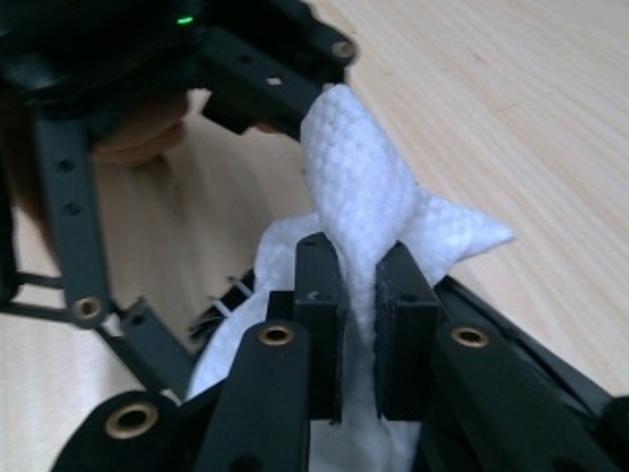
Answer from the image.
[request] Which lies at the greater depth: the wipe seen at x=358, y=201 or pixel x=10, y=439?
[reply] pixel x=10, y=439
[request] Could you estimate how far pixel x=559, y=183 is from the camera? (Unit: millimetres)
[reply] about 195 mm
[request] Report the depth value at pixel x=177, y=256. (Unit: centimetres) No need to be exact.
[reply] about 16 cm
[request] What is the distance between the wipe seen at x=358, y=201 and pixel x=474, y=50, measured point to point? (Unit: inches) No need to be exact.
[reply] about 9 in
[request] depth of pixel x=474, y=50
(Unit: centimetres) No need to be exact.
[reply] about 26 cm
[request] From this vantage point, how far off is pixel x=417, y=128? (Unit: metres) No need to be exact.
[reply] about 0.21 m
